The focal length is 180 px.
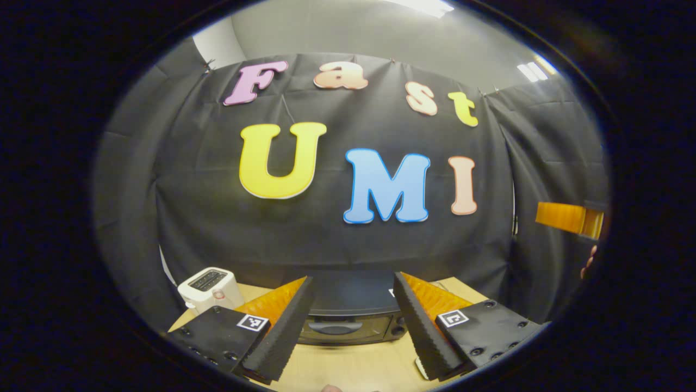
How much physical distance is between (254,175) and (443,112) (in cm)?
93.5

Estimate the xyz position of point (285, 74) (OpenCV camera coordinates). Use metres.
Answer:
(-0.312, -0.703, 0.606)

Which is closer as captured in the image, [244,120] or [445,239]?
[244,120]

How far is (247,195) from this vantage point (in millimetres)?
583

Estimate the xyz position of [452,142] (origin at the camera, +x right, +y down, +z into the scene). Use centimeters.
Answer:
(50.6, -31.7, 69.6)

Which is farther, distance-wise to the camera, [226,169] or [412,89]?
[412,89]

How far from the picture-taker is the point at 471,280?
0.703 m

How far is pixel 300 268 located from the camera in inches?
25.16

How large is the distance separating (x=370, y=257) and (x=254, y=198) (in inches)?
20.66

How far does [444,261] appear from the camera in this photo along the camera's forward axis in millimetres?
713

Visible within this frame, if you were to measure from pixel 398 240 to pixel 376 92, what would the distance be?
29.10 inches

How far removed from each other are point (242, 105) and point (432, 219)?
103.6 centimetres

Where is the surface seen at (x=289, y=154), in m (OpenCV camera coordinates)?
(-0.230, -0.201, 0.629)

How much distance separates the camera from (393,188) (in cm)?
65.7

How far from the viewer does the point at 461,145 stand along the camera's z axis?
2.312 ft

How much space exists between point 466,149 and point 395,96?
46.5 cm

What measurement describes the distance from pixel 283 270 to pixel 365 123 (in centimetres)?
76.6

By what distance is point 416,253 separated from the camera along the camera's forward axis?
0.689 meters

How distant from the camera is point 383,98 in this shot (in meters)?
0.645

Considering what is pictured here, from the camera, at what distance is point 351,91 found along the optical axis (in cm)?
63.0
